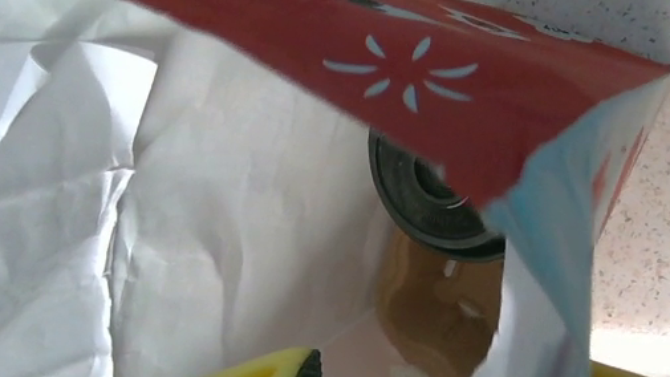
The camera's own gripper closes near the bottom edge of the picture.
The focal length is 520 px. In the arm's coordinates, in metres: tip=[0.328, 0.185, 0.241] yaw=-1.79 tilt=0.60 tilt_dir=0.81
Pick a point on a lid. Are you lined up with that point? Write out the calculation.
Lid: at (429, 205)
Spot straight below the gripper: (627, 183)
Offset right in the image: about -0.057 m
Offset up in the image: about 0.006 m (measured parallel to the ground, though from here the point appears below the landing spot)
Image right, in the arm's axes = (cos(yaw), sin(yaw)) = (cos(-1.79), sin(-1.79)) = (-0.217, -0.976)
Image up, in the arm's axes = (-sin(yaw), cos(yaw)) = (0.976, -0.217)
Move = offset right * image right + offset up * image up = -0.057 * (-0.217, -0.976) + 0.006 * (0.976, -0.217) = (0.018, 0.054) m
New position = tip + move = (0.328, 0.185) + (0.018, 0.054) = (0.346, 0.239) m
Length of the move = sqrt(0.018^2 + 0.054^2) = 0.057 m
Lined up (within 0.02 m)? 0.057 >= 0.02, so no
